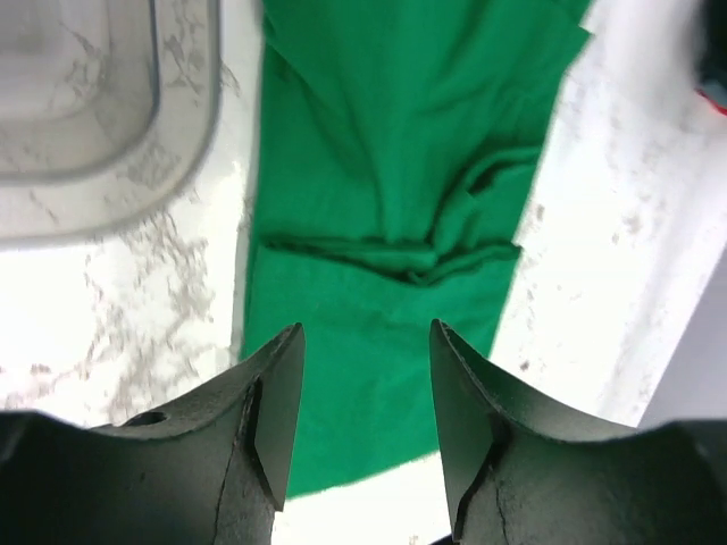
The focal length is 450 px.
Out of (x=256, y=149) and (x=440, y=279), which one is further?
(x=440, y=279)

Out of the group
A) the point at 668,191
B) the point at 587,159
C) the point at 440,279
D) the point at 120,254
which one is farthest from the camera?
the point at 668,191

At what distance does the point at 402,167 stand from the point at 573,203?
19.0cm

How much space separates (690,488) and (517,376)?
0.433 meters

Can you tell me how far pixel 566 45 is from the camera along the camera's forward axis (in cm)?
27.9

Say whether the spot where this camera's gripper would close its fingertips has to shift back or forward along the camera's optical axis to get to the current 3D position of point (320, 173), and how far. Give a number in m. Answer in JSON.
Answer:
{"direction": "forward", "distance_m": 0.084}

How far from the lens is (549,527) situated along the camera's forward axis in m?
0.056

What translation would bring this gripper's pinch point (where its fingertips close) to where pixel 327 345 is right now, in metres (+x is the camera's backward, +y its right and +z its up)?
(-0.130, -0.025, -0.026)

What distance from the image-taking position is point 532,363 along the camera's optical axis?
1.459 ft

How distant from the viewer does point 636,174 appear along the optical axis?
401 mm

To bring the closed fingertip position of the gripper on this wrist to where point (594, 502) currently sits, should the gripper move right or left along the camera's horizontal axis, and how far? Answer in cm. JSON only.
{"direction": "right", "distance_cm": 2.5}

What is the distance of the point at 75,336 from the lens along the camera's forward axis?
21.1 centimetres

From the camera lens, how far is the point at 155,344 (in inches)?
9.17

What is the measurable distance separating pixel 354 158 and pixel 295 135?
0.035 metres

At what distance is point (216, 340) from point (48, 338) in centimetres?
7.8

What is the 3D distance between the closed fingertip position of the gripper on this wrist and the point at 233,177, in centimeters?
11.5

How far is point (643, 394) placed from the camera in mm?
655

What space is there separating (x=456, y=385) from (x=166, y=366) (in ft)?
0.636

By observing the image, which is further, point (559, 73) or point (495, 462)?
point (559, 73)

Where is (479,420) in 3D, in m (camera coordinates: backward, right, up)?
(-0.078, 0.019, -0.026)

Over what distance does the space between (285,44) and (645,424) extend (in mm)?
808

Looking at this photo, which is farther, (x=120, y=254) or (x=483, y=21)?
(x=483, y=21)

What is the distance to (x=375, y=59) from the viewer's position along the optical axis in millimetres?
219

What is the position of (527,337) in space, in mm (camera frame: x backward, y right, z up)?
(-419, 149, -60)

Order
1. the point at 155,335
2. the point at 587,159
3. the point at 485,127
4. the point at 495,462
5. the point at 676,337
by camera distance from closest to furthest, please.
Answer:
the point at 495,462
the point at 155,335
the point at 485,127
the point at 587,159
the point at 676,337

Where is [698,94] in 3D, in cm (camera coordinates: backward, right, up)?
(-39.9, 29.8, 16.3)

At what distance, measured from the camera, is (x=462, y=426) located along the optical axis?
9.2cm
